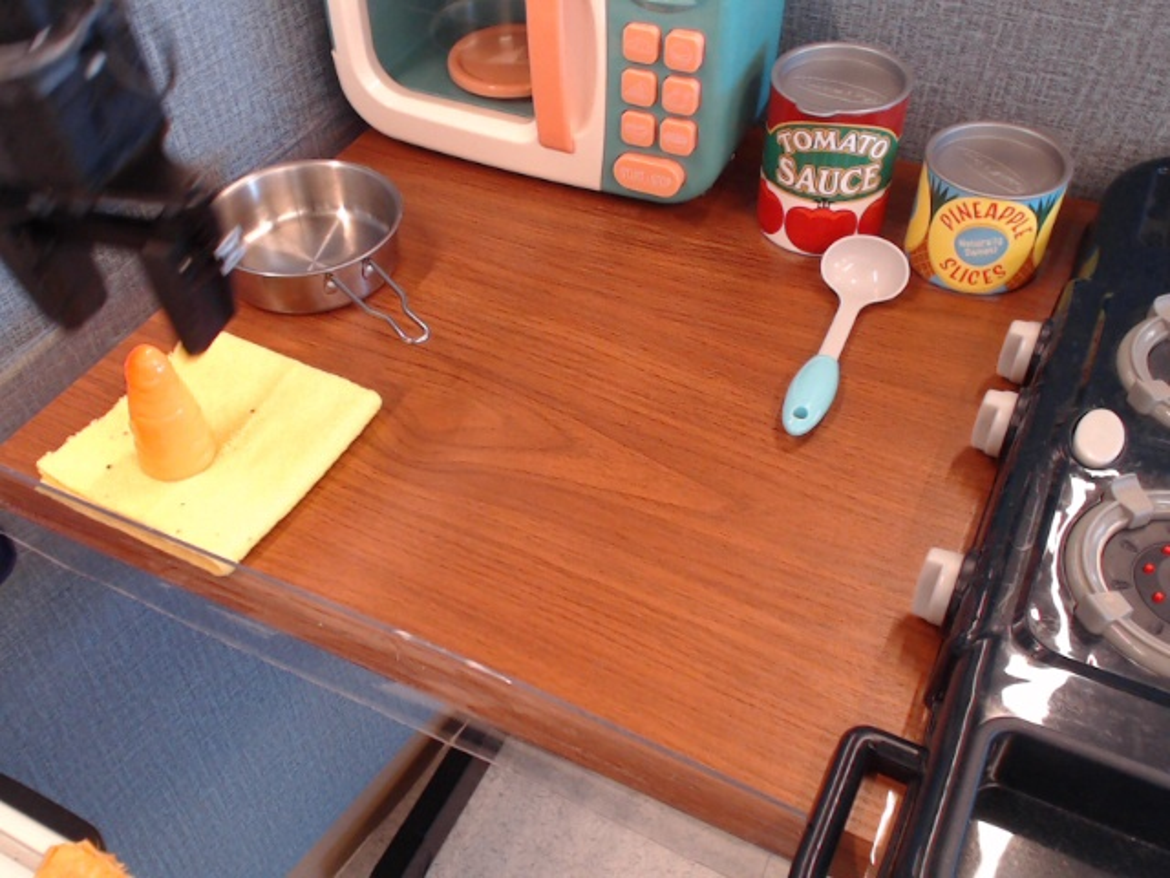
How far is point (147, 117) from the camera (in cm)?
36.0
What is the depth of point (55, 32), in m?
0.32
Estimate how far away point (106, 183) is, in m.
0.35
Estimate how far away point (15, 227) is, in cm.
36.8
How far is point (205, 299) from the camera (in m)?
0.38
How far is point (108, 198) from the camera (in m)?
0.34
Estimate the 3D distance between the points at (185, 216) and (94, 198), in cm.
2.7
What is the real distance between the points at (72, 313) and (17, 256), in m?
0.03
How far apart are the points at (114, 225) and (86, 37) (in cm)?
5.9
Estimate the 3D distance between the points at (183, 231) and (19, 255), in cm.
6.7
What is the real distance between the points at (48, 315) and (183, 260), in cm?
7.8
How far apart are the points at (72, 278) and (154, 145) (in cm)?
6.9
